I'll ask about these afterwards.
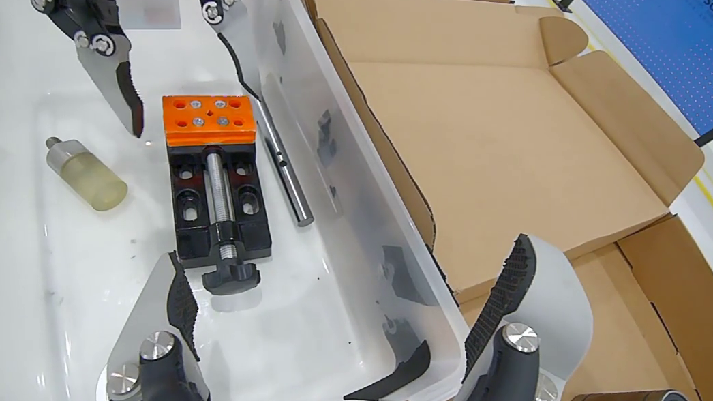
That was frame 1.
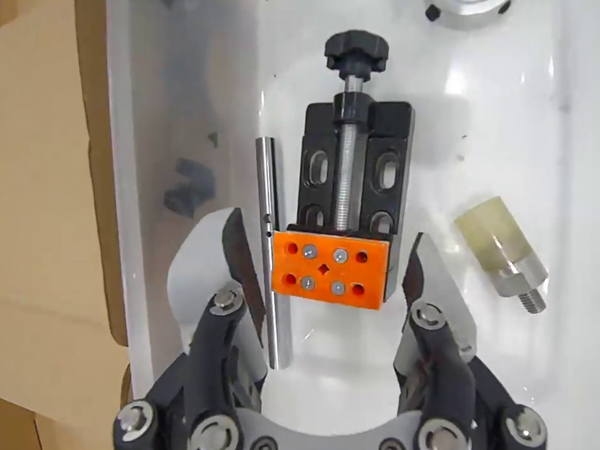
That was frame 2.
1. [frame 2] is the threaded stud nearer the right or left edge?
right
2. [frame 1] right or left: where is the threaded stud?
left
